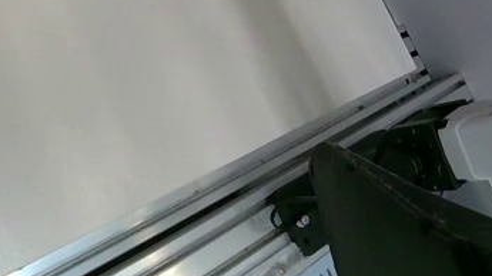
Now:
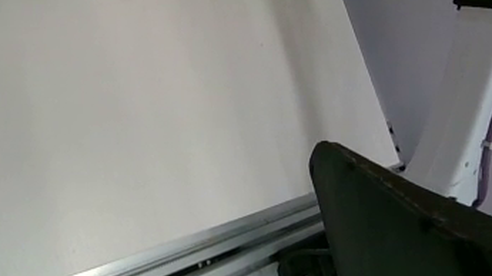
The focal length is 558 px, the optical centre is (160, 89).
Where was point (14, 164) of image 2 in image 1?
out of view
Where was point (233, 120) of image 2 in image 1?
[204, 63]
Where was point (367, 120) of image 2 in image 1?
[372, 29]
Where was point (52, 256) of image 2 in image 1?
[7, 247]
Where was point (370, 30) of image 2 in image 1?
out of view
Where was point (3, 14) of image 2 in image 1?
out of view
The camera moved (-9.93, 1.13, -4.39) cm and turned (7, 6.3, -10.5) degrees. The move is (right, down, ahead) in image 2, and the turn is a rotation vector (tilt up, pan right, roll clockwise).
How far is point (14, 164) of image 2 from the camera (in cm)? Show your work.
In image 1: out of view, so can't triangulate
Depth ≈ 43.3 cm
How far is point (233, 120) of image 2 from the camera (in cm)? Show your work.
In image 1: (204, 63)
Lens distortion: small
Corrected for the turn = (204, 63) rotated by (-7, -6.3, 10.5) degrees = (141, 134)
Parallax in x = 141 - 233 = -92 px
Pixels from centre = 141 - 160 = -19 px
Depth = (focal length * move right - pixels from centre * move ahead) / parallax = (558 * (-9.93) - (-19) * (-4.39)) / (-92) = (-5540.94 - 83.41) / (-92) = -5624.35 / (-92) = 61.1 cm
